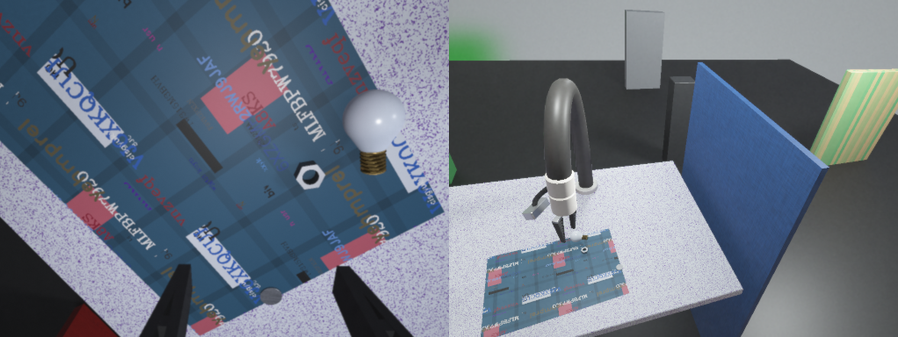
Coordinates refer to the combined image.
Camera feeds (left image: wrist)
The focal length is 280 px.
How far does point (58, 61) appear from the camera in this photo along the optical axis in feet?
0.658

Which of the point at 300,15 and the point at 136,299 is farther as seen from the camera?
the point at 136,299

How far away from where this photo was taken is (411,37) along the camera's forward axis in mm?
189

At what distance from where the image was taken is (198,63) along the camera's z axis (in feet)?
0.651

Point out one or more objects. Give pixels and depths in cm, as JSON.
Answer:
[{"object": "nut", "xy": [311, 181], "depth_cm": 22.2}, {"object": "bulb", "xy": [373, 126], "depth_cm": 17.5}, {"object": "coin", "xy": [270, 295], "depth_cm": 26.9}]

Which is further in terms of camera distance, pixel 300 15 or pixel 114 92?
pixel 114 92

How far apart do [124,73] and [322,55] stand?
0.467 feet

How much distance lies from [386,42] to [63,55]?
0.227m

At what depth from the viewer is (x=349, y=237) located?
0.246 meters

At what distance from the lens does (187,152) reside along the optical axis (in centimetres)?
22.3

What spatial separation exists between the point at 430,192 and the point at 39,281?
62.50 inches

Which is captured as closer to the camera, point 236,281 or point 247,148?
point 247,148

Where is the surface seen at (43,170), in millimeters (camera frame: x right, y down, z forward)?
(-154, 2, 232)

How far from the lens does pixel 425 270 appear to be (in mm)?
255

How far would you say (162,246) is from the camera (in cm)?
25.5

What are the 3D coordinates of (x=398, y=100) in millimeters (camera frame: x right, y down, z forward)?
(109, -43, 177)

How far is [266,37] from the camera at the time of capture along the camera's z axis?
192 mm

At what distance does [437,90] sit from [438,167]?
0.198ft
